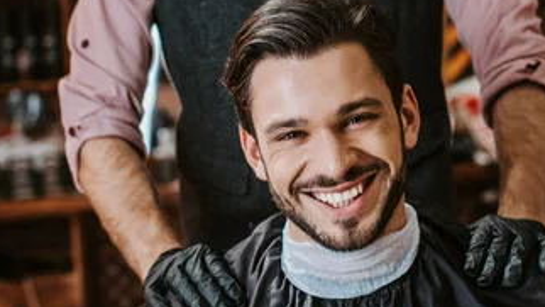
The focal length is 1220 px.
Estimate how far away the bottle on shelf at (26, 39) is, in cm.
507.0
